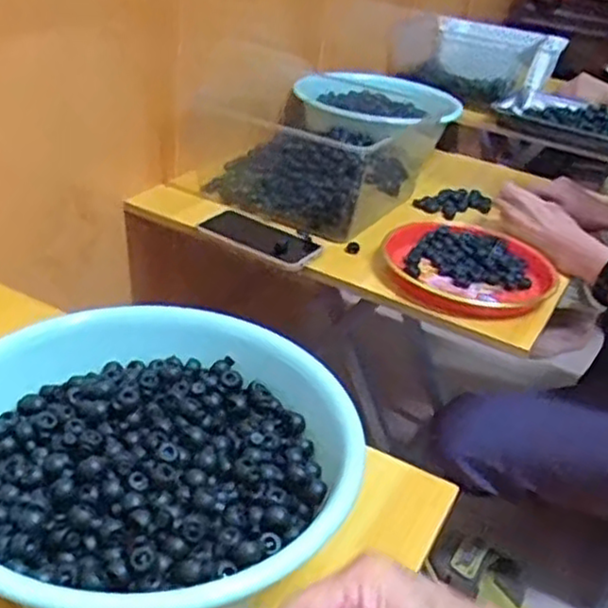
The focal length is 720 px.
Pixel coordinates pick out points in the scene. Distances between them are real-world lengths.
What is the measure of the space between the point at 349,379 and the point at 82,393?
63.3 cm

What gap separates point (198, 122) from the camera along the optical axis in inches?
42.09

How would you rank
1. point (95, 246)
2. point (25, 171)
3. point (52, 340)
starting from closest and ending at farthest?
1. point (52, 340)
2. point (25, 171)
3. point (95, 246)

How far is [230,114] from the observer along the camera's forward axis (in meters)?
1.071

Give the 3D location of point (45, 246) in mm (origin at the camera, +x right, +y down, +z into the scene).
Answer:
(-325, -72, 898)

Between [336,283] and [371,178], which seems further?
[371,178]

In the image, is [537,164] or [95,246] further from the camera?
[537,164]

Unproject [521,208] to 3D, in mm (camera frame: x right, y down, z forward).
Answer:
(288, -127, 970)

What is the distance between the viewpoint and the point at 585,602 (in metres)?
1.074

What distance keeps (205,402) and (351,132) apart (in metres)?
0.674

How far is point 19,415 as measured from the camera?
1.777 ft

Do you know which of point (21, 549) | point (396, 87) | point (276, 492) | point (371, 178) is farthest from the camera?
point (396, 87)

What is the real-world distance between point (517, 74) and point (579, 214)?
0.566 m

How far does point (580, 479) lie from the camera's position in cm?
94.5

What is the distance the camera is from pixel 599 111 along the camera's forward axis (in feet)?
4.541

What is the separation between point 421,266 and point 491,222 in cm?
15.7

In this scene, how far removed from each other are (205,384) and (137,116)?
55.1 centimetres

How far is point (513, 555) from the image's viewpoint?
43.15 inches

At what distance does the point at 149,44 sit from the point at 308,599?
83.1cm

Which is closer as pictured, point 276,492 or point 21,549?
point 21,549

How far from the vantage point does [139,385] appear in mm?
576

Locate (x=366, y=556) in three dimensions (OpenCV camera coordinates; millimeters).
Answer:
(29, 119, 339)

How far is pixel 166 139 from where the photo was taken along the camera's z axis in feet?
3.431
